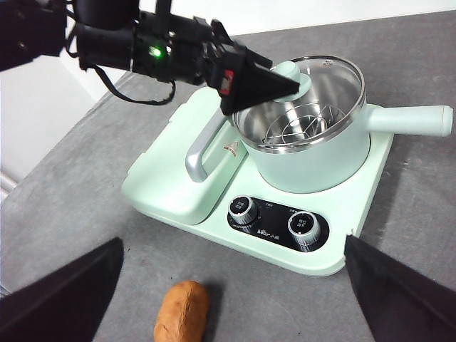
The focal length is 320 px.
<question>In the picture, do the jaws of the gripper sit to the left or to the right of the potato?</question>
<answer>Right</answer>
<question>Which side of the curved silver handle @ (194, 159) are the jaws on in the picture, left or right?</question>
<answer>Right</answer>
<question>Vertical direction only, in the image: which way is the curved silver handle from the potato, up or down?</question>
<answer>Up</answer>
